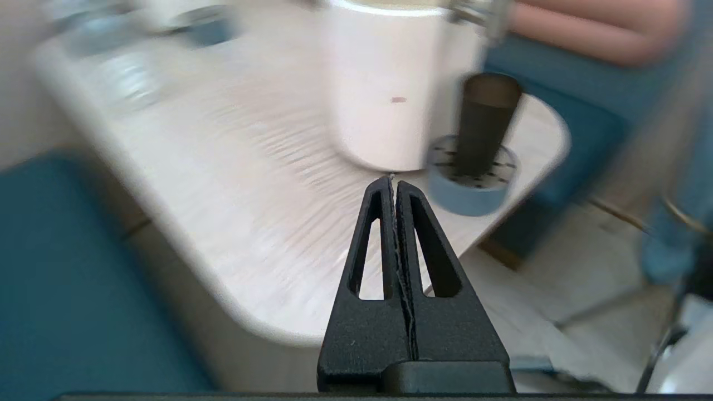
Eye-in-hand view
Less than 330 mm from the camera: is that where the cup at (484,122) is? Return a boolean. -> false
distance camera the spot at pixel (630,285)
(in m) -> ~1.211 m
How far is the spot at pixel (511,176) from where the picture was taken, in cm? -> ~49.8 cm
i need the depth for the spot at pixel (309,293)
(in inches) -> ~17.1 in
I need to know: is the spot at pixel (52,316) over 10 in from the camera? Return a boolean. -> true
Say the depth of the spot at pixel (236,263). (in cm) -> ~46.6 cm
